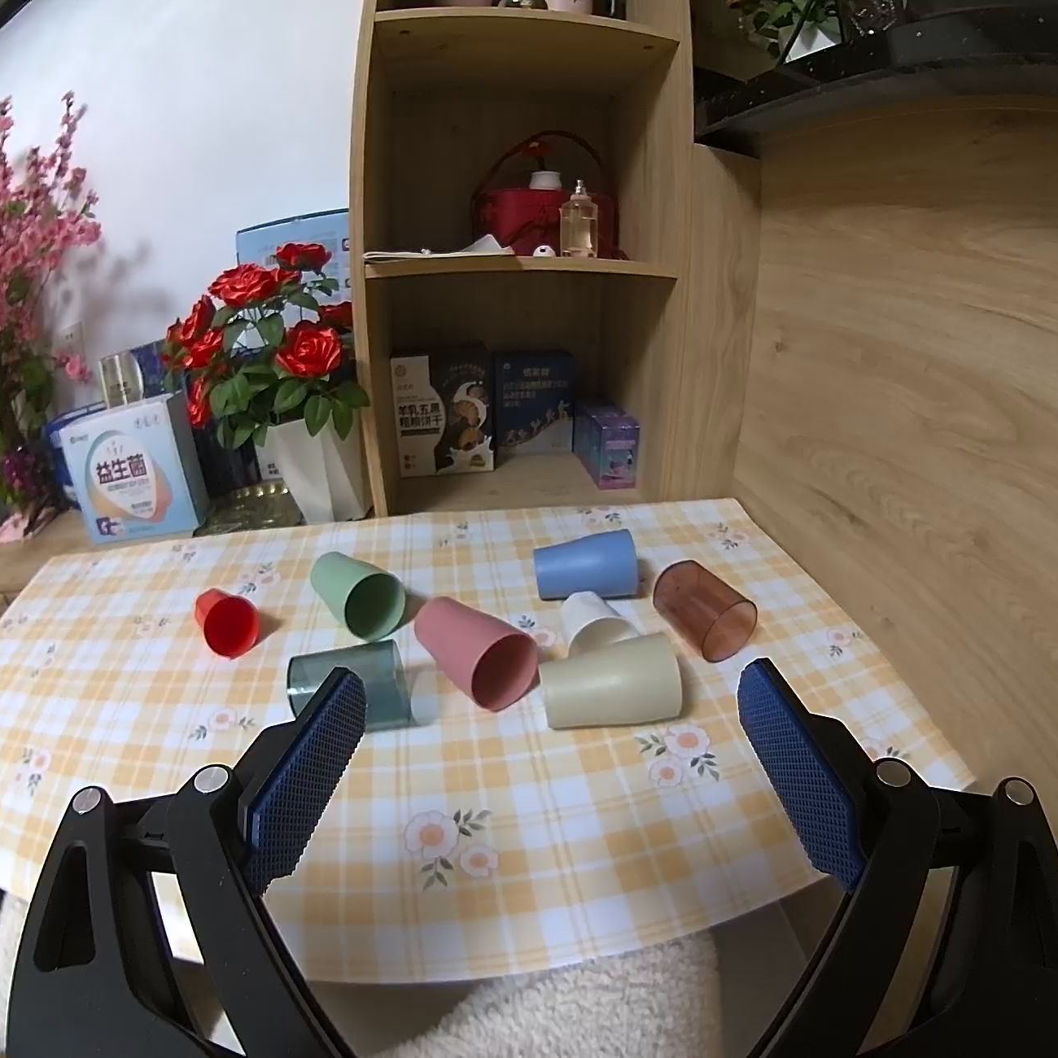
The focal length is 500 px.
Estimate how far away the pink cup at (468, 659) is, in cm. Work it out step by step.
Physical size ≈ 6.4 cm
Edge pixels: (454, 684), (495, 617)
Apparent size = √((495 − 454)² + (684 − 617)²) = 79 px
Depth = focal length × physical size / apparent size = 500 × 6.4 / 79 = 40.5 cm
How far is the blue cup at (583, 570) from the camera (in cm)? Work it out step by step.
Physical size ≈ 10.7 cm
Edge pixels: (536, 579), (638, 561)
Apparent size = √((638 − 536)² + (579 − 561)²) = 104 px
Depth = focal length × physical size / apparent size = 500 × 10.7 / 104 = 51.4 cm
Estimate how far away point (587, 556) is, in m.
0.518
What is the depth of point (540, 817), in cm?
31.9
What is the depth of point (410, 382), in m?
0.807
